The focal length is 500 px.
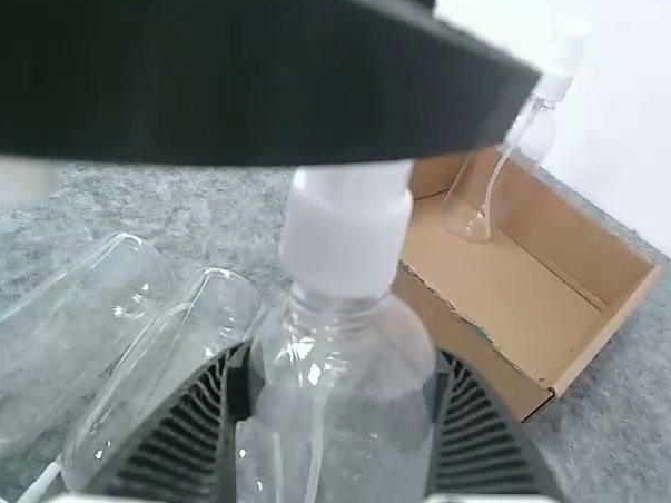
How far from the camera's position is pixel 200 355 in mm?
234

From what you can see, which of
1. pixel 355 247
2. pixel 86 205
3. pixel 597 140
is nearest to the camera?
pixel 355 247

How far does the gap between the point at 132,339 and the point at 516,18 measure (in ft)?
1.376

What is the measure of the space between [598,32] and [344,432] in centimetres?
43.0

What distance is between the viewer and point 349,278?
0.090 meters

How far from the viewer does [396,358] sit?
0.105m

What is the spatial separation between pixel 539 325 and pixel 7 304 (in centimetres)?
28.9

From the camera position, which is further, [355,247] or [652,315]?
[652,315]

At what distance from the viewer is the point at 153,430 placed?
93 mm

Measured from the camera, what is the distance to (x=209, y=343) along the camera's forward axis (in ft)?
0.788

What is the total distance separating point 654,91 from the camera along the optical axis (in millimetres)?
397

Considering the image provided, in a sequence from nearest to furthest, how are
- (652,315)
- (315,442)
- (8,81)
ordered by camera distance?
(8,81), (315,442), (652,315)

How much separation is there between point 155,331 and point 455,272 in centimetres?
18.8

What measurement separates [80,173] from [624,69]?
41.2 cm

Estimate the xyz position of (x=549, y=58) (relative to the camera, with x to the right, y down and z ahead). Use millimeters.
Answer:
(120, -108, 281)

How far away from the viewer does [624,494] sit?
24.7 cm

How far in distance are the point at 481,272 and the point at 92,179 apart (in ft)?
0.814

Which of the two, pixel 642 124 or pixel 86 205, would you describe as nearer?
pixel 86 205

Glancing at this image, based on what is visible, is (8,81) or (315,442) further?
(315,442)

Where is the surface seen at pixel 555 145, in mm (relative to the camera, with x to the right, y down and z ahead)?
(205, -99, 465)

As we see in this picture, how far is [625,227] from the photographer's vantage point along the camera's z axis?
0.443 m

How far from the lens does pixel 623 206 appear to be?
0.442 meters

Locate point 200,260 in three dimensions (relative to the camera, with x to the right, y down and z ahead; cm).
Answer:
(-7.3, 0.5, 27.5)
